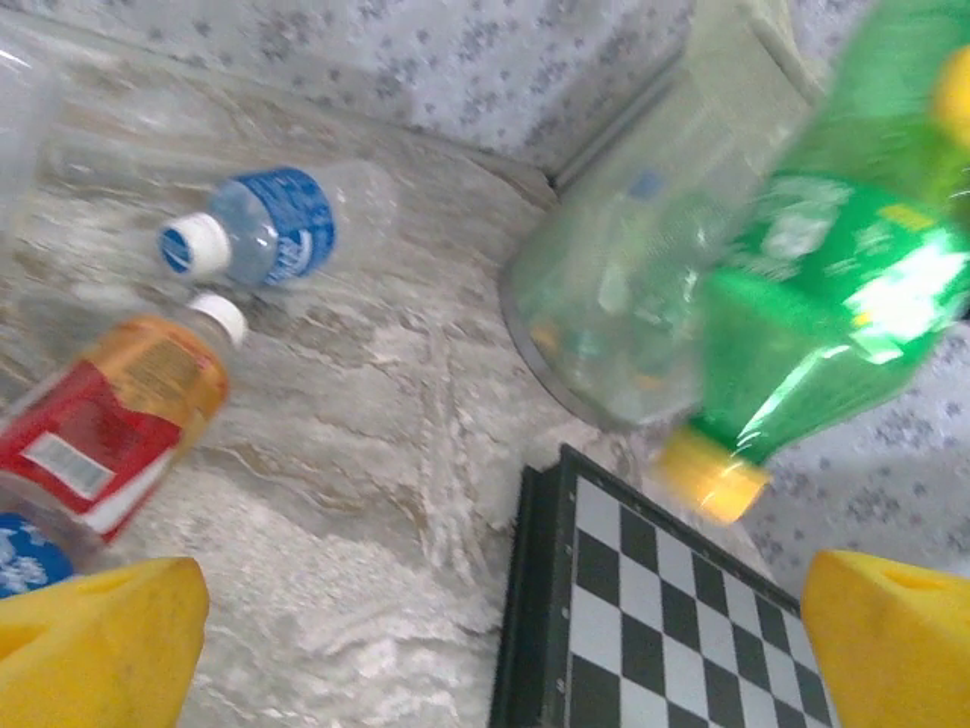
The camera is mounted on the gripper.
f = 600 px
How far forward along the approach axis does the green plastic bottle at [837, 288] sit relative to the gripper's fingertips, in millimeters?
69 mm in the pointing direction.

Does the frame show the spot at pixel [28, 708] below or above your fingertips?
In the frame, the spot at pixel [28, 708] is below the fingertips.

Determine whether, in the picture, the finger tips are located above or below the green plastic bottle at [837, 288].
The finger tips appear below the green plastic bottle at [837, 288] in the picture.

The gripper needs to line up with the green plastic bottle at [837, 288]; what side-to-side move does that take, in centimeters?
That's 8.1 cm right.

